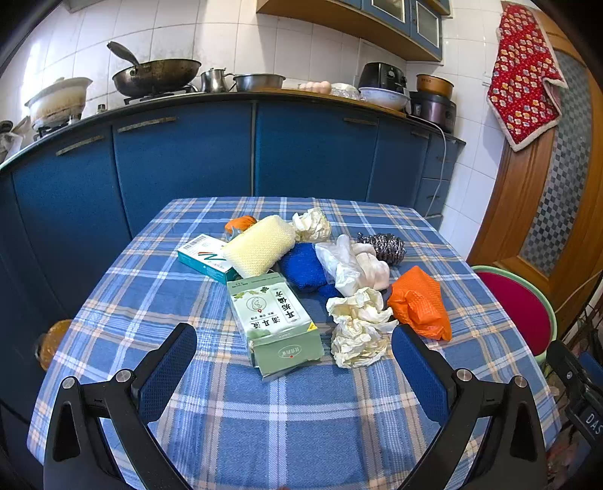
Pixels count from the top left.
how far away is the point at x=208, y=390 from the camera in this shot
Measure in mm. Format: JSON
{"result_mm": 153}
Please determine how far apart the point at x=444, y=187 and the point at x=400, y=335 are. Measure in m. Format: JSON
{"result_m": 1.435}
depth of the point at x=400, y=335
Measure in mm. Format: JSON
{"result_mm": 97}
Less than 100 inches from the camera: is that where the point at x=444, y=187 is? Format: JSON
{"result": true}
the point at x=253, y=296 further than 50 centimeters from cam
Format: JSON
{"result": false}
